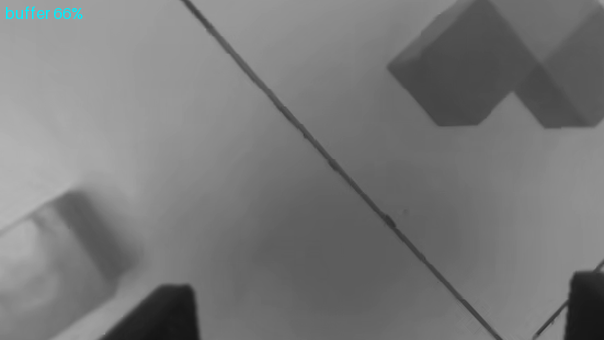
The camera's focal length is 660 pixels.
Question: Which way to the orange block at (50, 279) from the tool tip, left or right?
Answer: left

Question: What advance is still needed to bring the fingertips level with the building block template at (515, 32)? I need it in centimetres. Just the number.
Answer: 17

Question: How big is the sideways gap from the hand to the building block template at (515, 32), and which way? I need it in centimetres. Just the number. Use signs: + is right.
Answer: 6

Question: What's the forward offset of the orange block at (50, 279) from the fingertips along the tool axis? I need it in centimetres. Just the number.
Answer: 10

